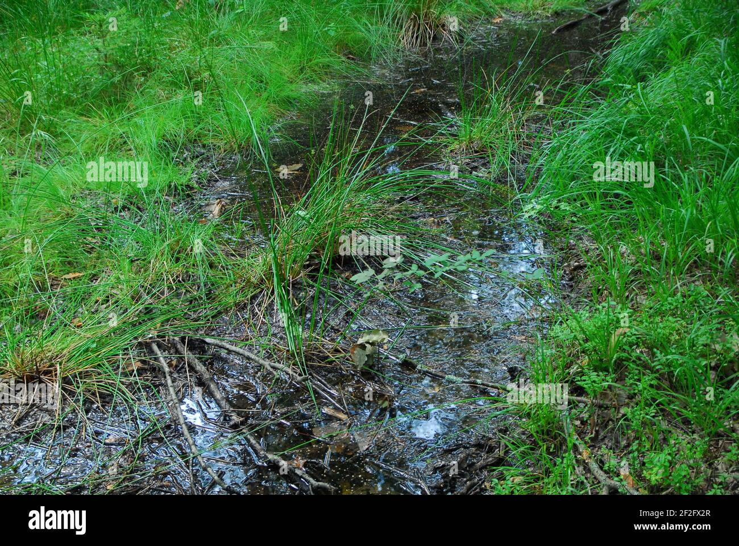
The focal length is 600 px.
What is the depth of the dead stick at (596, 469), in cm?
194.3
